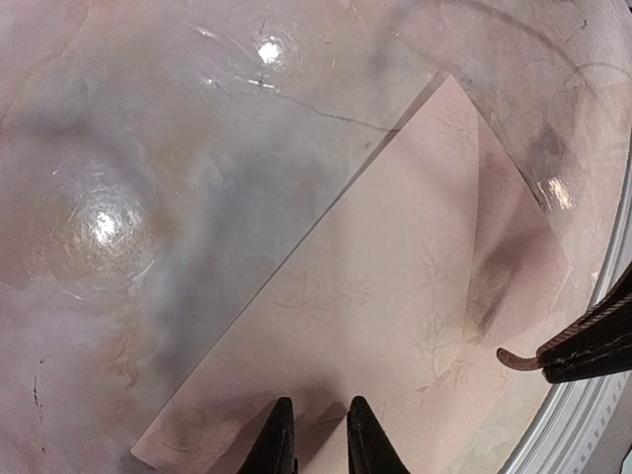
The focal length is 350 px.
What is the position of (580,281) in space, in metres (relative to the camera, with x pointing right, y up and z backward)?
(0.146, -0.025, -0.154)

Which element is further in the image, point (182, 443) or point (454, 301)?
point (454, 301)

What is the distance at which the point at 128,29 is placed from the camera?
7.8 centimetres

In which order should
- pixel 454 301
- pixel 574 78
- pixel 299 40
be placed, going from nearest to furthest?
pixel 299 40
pixel 454 301
pixel 574 78

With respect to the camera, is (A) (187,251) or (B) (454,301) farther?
(B) (454,301)

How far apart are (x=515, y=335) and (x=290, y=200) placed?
115 millimetres

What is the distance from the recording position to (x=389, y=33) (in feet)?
0.35

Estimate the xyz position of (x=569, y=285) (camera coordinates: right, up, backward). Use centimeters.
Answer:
(13.3, -2.5, -15.0)

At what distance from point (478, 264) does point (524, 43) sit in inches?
4.73

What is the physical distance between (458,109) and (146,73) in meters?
0.11

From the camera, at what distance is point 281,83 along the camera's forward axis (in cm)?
9.5

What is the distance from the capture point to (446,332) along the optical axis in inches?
4.60

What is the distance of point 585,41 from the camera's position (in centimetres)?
17.0

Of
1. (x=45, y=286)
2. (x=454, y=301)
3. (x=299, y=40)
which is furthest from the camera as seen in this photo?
(x=454, y=301)

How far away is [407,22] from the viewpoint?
11.1 centimetres

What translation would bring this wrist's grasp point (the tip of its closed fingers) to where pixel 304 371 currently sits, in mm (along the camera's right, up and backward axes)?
(-5, 11, -4)

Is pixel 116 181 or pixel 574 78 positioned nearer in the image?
pixel 116 181

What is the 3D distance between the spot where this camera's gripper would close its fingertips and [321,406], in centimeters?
0.6

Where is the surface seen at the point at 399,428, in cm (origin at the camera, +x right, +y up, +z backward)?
(3.0, -6.9, -11.1)

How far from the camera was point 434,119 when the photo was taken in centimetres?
11.4

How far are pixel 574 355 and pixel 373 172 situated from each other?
0.259ft

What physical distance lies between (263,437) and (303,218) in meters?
0.06

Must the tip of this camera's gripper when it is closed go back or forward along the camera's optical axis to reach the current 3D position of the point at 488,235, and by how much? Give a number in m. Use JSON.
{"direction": "forward", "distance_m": 0.030}

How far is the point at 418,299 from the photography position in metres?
0.11

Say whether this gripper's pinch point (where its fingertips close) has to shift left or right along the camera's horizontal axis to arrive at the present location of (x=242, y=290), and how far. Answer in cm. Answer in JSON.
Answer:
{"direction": "left", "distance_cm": 2.1}

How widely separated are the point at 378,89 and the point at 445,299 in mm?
75

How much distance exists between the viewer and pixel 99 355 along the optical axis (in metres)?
0.08
